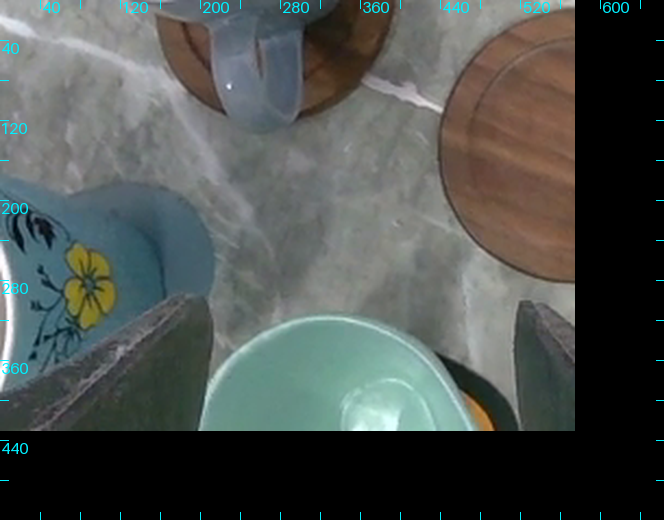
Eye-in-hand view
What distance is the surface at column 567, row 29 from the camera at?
10.6 inches
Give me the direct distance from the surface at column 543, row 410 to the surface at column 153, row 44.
9.6 inches
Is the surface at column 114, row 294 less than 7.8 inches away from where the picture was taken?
No
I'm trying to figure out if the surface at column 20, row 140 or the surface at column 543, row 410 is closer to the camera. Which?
The surface at column 543, row 410
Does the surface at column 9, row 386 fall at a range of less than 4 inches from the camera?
No
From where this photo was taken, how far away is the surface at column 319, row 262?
12.0 inches
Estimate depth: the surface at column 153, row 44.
13.0 inches
